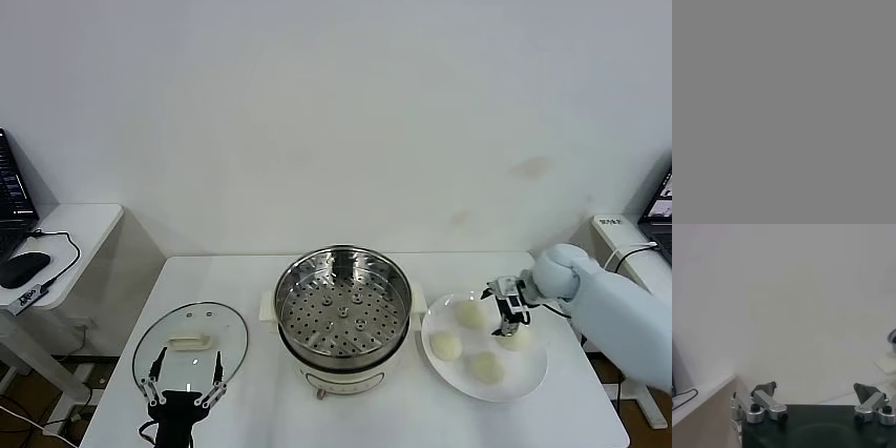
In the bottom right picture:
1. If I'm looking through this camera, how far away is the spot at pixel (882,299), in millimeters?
631 millimeters
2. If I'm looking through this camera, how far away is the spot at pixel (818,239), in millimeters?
650 millimeters
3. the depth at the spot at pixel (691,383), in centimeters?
83.4 centimeters
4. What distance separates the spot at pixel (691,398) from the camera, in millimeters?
568 millimeters
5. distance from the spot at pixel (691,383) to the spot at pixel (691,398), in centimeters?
28.9 centimeters
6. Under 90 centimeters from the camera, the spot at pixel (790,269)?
yep
